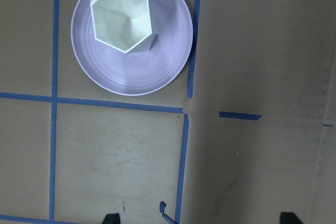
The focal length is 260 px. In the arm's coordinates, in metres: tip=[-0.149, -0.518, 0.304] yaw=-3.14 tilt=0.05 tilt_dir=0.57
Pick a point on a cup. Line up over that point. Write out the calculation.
Cup: at (122, 21)
Spot straight below the gripper: (195, 131)
Gap right in the image: about -0.120 m
Gap up in the image: about 0.187 m
Image right, in the arm's axes = (cos(yaw), sin(yaw)) = (cos(-3.14), sin(-3.14)) = (-1.000, -0.002)
Image up, in the arm's axes = (-sin(yaw), cos(yaw)) = (0.002, -1.000)
Move = gap right * image right + gap up * image up = -0.120 * (-1.000, -0.002) + 0.187 * (0.002, -1.000) = (0.120, -0.187) m
Goal = tip + move = (-0.149, -0.518) + (0.120, -0.187) = (-0.029, -0.705) m
Distance to move = sqrt(0.120^2 + (-0.187)^2) = 0.222 m
Lined up before the move (within 0.02 m)? 0.222 >= 0.02, so no
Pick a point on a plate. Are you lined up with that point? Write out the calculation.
Plate: at (163, 65)
Spot straight below the gripper: (195, 131)
Gap right in the image: about -0.055 m
Gap up in the image: about 0.116 m
Image right, in the arm's axes = (cos(yaw), sin(yaw)) = (cos(-3.14), sin(-3.14)) = (-1.000, -0.002)
Image up, in the arm's axes = (-sin(yaw), cos(yaw)) = (0.002, -1.000)
Move = gap right * image right + gap up * image up = -0.055 * (-1.000, -0.002) + 0.116 * (0.002, -1.000) = (0.055, -0.116) m
Goal = tip + move = (-0.149, -0.518) + (0.055, -0.116) = (-0.094, -0.634) m
Distance to move = sqrt(0.055^2 + (-0.116)^2) = 0.128 m
Lined up (within 0.02 m)? 0.128 >= 0.02, so no
